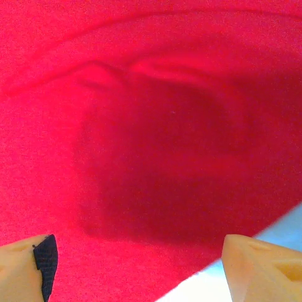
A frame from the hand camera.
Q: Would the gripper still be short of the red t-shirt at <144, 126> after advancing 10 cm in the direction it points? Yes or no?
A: No.
